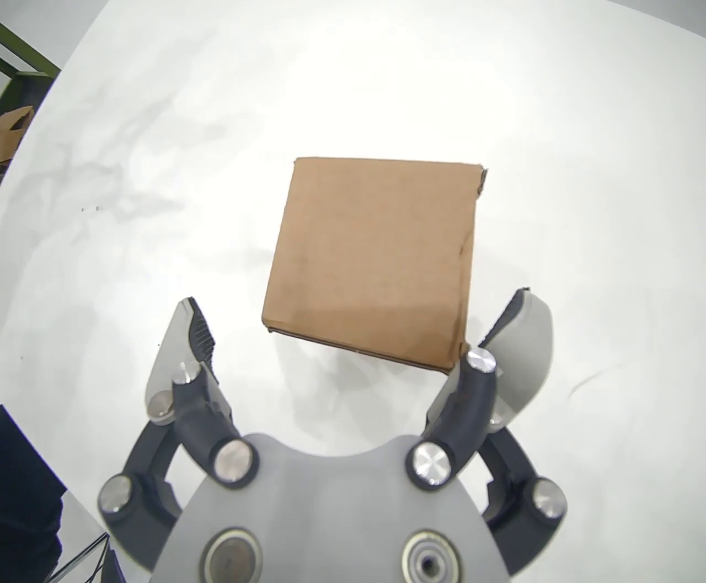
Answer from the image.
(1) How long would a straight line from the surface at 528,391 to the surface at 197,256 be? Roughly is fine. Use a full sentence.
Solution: Measured point to point, the surface at 528,391 and the surface at 197,256 are 9 inches apart.
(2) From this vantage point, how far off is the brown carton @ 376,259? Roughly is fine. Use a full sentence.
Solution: The range from the camera to the brown carton @ 376,259 is 4 inches.
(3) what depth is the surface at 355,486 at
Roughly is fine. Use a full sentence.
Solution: The surface at 355,486 lies at roughly 2 inches from the camera.
